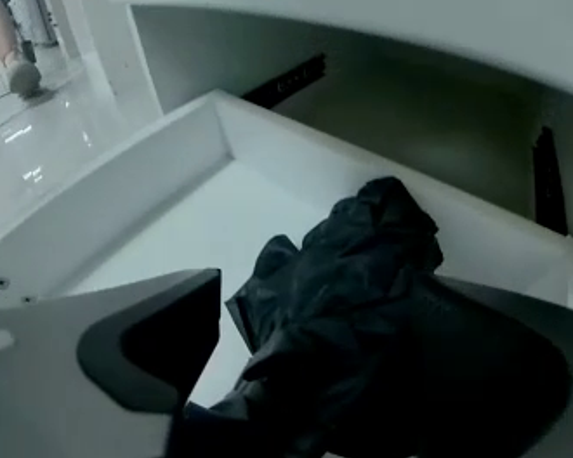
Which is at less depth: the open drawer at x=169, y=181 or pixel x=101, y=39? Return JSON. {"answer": "open drawer at x=169, y=181"}
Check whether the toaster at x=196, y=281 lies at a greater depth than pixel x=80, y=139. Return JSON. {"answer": null}
